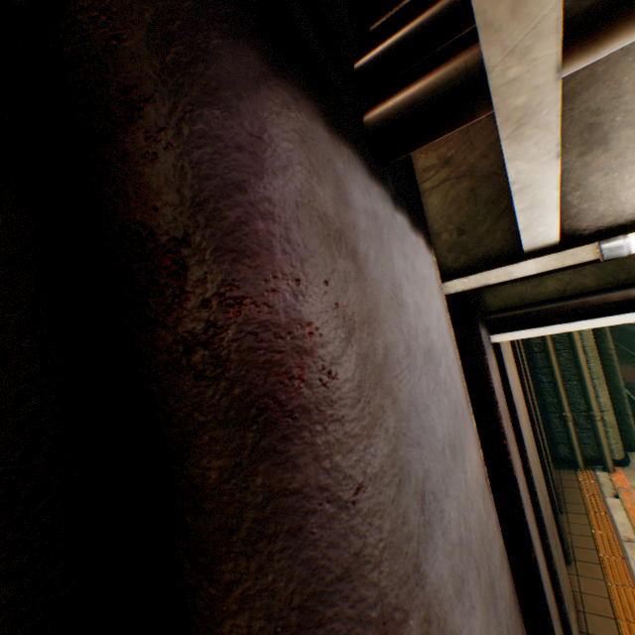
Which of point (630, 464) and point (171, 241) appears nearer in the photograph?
point (171, 241)

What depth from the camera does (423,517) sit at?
86 centimetres

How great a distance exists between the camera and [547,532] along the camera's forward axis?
351 centimetres

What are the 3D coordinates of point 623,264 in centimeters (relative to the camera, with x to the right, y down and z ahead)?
(240, -42, 249)

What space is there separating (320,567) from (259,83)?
1.04 m

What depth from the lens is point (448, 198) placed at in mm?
1861

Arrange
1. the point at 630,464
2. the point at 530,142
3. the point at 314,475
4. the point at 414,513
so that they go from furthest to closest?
the point at 630,464 > the point at 530,142 > the point at 414,513 > the point at 314,475

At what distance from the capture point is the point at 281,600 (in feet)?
1.99

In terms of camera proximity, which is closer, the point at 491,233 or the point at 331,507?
the point at 331,507

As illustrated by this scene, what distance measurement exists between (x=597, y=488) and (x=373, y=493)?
9291 mm

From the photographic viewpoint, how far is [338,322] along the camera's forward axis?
0.74 metres

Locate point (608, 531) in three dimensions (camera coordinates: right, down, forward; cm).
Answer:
(525, 385, 572)

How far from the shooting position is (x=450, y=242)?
1871 millimetres

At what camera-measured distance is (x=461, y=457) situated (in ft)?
4.24

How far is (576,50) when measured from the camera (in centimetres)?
86

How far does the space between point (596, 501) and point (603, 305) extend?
6.54m

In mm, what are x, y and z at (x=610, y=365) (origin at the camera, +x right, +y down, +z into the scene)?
(7575, 1243, 8203)

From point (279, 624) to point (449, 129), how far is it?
1413mm

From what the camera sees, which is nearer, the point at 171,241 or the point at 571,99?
the point at 171,241

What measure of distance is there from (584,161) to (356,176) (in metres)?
1.31

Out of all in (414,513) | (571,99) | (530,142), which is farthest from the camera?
(571,99)

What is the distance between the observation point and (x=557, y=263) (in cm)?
149

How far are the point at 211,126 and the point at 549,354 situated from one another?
9536 mm
